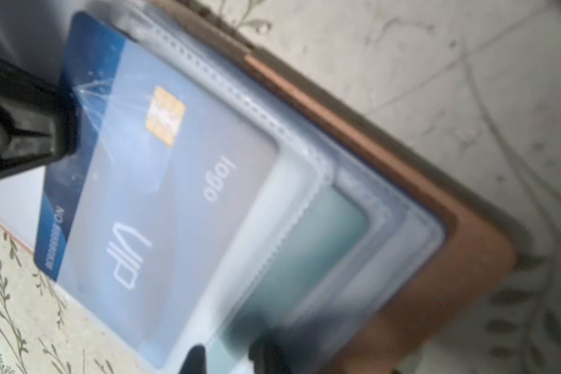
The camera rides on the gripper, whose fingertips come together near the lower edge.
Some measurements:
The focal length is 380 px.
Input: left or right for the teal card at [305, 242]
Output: right
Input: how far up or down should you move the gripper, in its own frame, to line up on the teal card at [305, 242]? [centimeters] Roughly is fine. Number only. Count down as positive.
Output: -4
